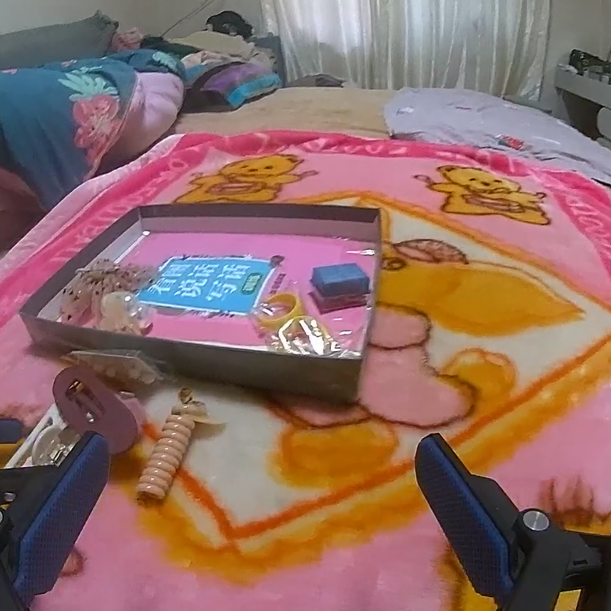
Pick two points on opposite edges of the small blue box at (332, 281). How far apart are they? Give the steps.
Actual span: about 4.8 cm
Edge pixels: (311, 283), (369, 278)
Span in pixels = sqrt((369 - 311)^2 + (283 - 278)^2) = 58 px
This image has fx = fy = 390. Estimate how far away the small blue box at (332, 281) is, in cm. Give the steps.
Depth = focal length * actual span / span in pixels = 390 * 4.8 / 58 = 32.3 cm
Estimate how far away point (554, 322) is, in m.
0.27
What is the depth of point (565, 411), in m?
0.21
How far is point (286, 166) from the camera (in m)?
0.61
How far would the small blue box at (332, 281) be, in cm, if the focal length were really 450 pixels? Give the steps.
Depth = focal length * actual span / span in pixels = 450 * 4.8 / 58 = 37.2 cm
